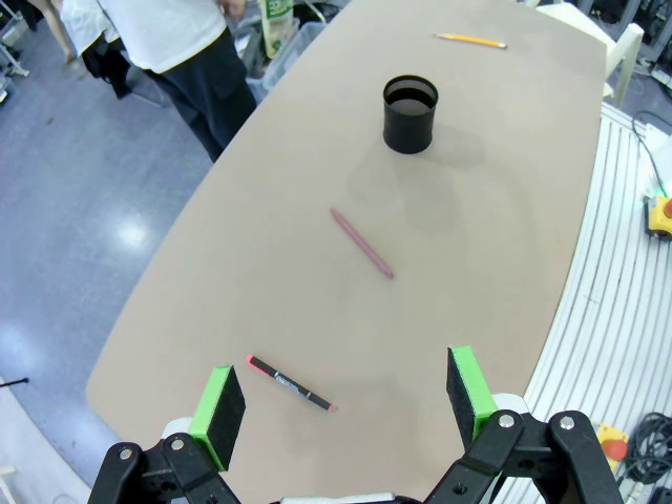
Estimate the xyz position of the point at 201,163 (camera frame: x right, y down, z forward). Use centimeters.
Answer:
(-70.2, -49.1, 183.0)

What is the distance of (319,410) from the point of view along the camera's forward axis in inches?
19.35

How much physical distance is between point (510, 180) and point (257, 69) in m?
1.64

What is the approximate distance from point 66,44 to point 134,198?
1.97 m

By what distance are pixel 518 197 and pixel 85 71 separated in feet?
10.62

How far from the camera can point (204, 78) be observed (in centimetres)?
96.0

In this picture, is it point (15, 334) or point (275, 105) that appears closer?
point (275, 105)

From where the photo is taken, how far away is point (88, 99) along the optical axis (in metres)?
2.19

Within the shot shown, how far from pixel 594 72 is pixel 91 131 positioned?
8.697ft

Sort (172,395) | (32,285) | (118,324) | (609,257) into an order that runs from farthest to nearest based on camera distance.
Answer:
1. (32,285)
2. (609,257)
3. (118,324)
4. (172,395)

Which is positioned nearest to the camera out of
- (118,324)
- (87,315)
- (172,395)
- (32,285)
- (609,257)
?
(172,395)

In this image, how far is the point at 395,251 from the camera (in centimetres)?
55.2

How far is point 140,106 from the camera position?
6.743 ft

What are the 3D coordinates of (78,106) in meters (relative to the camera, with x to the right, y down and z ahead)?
(-1.904, -1.117, 2.177)

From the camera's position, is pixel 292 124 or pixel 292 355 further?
pixel 292 124

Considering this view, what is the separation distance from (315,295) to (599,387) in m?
0.55

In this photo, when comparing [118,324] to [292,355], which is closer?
[292,355]

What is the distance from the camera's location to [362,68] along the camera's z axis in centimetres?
67.4

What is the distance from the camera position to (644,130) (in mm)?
706

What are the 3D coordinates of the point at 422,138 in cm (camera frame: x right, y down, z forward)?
(13.3, -18.9, 56.7)

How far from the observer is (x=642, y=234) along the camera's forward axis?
635 millimetres

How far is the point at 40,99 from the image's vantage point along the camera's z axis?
232.4cm

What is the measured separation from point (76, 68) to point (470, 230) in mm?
3389
